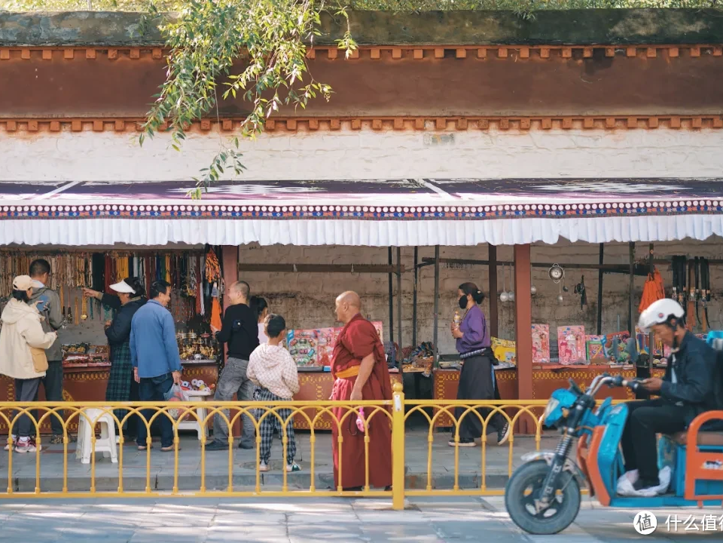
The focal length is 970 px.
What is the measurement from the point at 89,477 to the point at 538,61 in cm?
742

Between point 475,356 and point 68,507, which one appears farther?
point 475,356

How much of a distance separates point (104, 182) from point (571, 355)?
6084 mm

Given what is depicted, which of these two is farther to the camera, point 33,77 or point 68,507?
point 33,77

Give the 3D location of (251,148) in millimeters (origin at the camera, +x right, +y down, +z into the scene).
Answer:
(-1366, -1534, 12092)

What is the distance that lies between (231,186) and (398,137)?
2.32m

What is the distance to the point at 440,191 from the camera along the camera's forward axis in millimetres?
10772

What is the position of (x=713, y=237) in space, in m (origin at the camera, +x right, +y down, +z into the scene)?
(4.82, -0.46, 13.33)

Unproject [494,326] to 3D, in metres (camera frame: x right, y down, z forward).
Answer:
(1.73, 0.71, 12.66)

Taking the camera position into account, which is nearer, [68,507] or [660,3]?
[68,507]

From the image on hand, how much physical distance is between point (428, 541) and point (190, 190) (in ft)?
16.2

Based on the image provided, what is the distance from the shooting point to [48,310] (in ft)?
34.4

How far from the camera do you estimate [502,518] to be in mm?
7453

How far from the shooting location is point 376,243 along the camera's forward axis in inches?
395

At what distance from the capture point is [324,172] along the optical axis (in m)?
12.2

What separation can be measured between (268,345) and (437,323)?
4.40 metres

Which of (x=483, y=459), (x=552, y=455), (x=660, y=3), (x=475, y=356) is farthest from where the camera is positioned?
(x=660, y=3)

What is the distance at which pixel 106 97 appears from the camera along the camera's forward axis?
11978 mm

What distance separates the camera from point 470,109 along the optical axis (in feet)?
40.2

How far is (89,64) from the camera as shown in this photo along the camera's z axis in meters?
12.0

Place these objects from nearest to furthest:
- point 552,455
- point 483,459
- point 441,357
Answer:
point 552,455 → point 483,459 → point 441,357

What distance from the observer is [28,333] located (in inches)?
393

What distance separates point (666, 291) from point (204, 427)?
7575 millimetres
